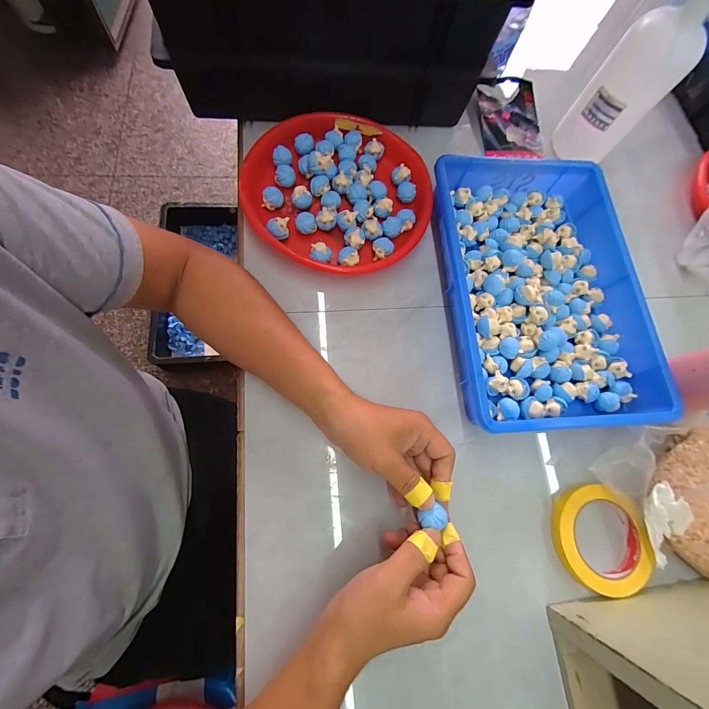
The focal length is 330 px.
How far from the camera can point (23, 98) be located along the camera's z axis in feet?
4.18

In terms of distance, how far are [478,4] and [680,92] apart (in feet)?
1.69

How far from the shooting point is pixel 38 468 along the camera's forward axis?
247mm

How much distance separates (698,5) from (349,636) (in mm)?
736

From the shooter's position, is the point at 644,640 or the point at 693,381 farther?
the point at 693,381

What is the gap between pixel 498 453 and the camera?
39.3 cm

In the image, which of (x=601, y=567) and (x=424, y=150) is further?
(x=424, y=150)

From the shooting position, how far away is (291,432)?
369 mm

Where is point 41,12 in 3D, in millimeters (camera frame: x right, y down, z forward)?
(-1173, -1283, 1231)

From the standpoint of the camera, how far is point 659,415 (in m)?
0.37

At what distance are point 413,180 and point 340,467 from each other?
0.40 m

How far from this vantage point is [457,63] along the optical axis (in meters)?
0.42

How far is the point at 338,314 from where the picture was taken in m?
0.42

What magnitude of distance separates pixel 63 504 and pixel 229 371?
87.1 cm

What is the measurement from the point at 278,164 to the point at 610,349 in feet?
1.67

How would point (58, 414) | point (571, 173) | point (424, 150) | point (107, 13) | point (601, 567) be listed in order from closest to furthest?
point (58, 414) → point (601, 567) → point (571, 173) → point (424, 150) → point (107, 13)

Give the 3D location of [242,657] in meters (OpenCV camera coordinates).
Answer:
(-0.109, 0.293, 0.318)

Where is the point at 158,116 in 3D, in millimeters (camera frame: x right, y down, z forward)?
(-788, -957, 1321)

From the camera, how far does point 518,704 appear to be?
322 mm

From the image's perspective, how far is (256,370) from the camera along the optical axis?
1.169 ft

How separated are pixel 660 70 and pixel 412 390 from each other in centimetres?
50.6

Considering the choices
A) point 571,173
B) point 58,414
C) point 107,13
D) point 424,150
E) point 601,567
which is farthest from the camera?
point 107,13

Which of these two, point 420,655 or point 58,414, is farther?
point 420,655
